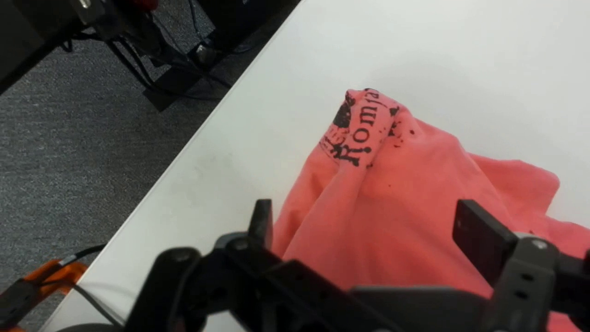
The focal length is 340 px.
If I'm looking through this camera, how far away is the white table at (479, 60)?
~299 mm.
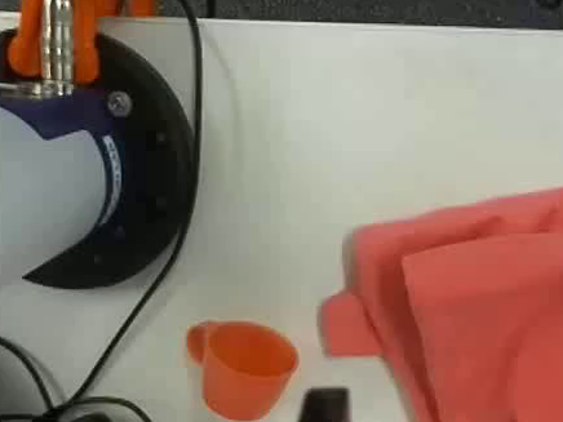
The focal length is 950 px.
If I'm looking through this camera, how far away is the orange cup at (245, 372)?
~590 mm.
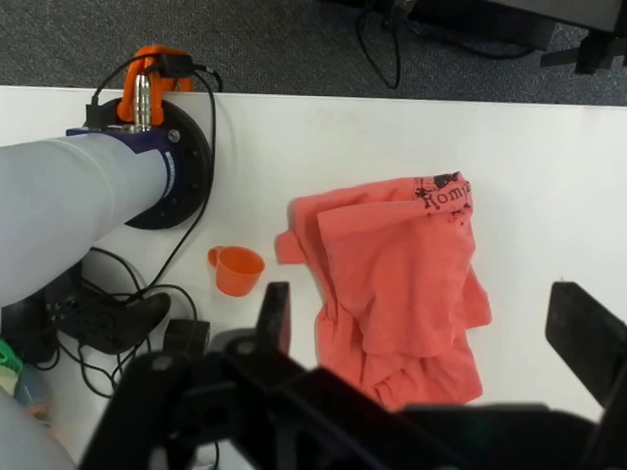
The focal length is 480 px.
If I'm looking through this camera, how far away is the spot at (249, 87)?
~1281 mm.
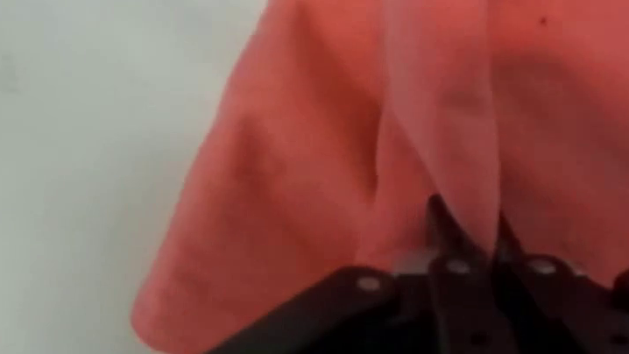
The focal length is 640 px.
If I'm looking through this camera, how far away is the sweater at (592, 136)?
~161 mm.
